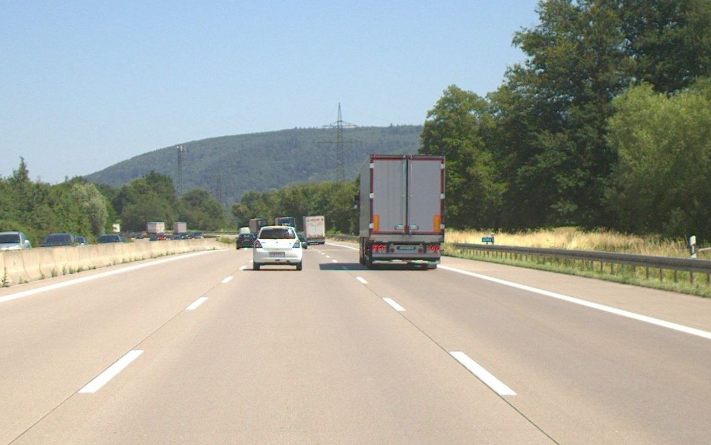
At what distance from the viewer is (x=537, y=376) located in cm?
2004

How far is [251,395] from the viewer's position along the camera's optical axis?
1790 centimetres

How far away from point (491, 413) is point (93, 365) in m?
6.62

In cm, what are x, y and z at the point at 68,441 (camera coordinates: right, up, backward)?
(-200, -152, -1413)

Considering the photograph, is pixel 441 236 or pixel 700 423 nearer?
pixel 700 423

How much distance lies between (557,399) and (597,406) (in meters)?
0.82

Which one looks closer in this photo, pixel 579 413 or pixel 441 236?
pixel 579 413

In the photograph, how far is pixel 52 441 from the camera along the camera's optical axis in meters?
14.0

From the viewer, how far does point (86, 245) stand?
64598 millimetres

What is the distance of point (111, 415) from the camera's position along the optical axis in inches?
621

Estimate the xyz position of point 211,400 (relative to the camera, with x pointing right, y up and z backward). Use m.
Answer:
(-1.22, -1.50, -17.21)

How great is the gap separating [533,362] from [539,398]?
14.6ft

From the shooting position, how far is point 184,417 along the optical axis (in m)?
15.8

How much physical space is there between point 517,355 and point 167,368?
4.59m

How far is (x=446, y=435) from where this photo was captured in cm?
1451

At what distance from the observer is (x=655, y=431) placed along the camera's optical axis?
14848 mm

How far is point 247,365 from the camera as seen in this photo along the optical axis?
841 inches

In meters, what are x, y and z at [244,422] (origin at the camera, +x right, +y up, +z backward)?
(-0.85, -1.51, -15.38)

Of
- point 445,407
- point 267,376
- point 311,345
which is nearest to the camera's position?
point 445,407

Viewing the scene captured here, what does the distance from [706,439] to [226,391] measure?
510cm

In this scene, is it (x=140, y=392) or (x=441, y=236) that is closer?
(x=140, y=392)

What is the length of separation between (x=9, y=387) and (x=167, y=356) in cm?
448

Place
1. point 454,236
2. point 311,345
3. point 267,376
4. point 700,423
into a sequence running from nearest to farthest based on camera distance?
point 700,423 < point 267,376 < point 311,345 < point 454,236
